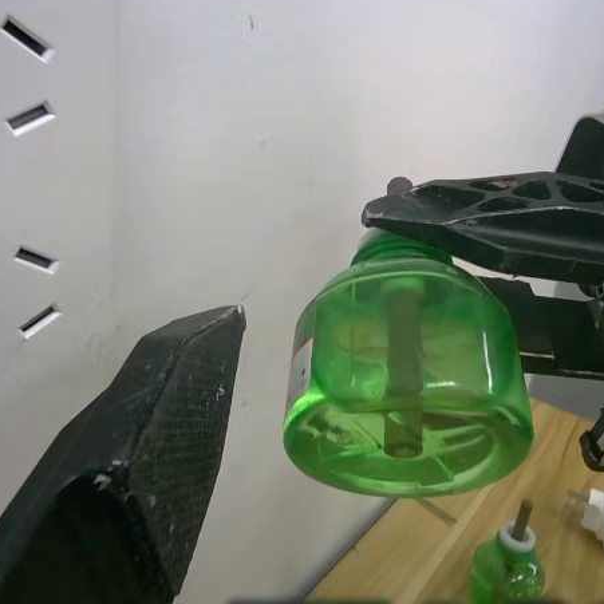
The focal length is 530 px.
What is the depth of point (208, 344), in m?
0.086
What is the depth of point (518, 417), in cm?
9.4
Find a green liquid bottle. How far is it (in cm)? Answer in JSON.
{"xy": [409, 402], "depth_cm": 8.8}
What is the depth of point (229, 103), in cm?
19.4
